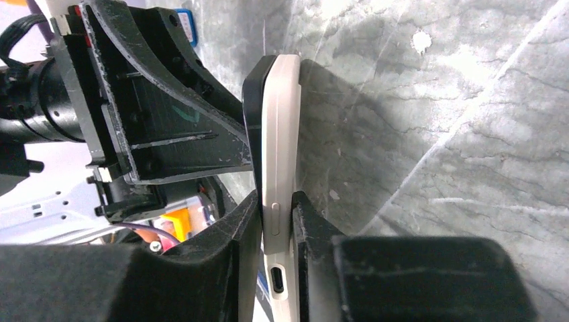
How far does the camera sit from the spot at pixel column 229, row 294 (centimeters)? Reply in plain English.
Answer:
Around 6.1 cm.
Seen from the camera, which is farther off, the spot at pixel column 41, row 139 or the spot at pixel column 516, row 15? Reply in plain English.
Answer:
The spot at pixel column 41, row 139 is further.
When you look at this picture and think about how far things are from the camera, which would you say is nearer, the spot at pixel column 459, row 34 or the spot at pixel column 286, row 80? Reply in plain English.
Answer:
The spot at pixel column 459, row 34 is in front.
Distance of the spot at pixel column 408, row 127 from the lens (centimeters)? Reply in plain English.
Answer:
The depth is 11.2 cm.
